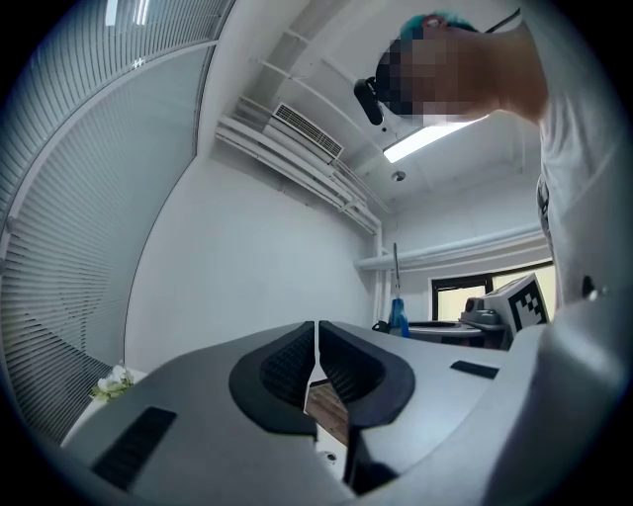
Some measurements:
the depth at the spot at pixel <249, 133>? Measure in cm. Roughly 121.4 centimetres
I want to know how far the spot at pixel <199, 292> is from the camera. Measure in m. Roughly 1.172 metres
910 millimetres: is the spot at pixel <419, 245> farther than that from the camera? Yes
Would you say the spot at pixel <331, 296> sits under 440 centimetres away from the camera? Yes
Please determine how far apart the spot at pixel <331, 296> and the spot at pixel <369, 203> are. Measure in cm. Roughly 181.2 centimetres
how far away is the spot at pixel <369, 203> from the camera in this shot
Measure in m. Roughly 2.614 metres
